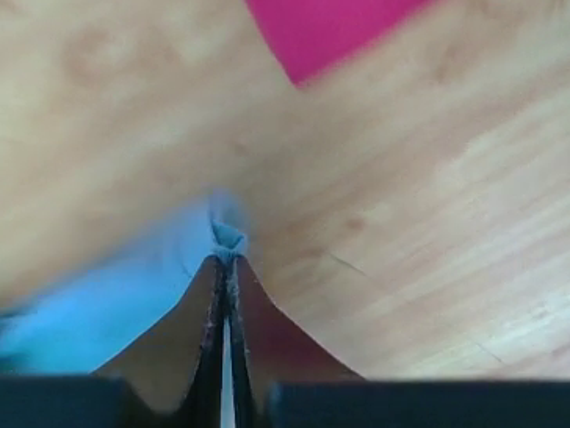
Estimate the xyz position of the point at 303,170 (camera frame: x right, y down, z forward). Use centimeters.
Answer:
(1.1, -2.8, 38.6)

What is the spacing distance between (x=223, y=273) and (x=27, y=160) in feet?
1.15

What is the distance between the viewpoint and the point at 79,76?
42.0cm

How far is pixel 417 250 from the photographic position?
1.221 feet

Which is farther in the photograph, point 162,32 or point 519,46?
point 162,32

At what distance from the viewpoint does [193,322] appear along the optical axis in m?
0.10

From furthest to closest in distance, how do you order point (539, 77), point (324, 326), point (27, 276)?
1. point (27, 276)
2. point (324, 326)
3. point (539, 77)

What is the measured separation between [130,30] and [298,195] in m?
0.17

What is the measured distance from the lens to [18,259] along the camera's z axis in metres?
0.43

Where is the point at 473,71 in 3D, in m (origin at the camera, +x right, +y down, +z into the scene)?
(0.110, -0.084, 0.363)

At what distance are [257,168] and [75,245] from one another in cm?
14.4

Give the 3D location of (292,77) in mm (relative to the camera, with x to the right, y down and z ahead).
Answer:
(4, -84, 375)

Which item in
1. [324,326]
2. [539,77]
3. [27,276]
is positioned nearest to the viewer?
[539,77]

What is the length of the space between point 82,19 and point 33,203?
0.451ft

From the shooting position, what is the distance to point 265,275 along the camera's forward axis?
393mm

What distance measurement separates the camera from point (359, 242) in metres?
0.38

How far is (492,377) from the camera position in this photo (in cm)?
36.5

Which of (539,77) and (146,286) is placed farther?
(146,286)

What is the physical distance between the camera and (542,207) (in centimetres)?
35.7

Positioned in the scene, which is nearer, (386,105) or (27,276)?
(386,105)

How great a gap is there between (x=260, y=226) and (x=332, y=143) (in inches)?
2.75

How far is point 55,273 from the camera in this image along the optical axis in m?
0.43

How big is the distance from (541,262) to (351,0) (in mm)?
188
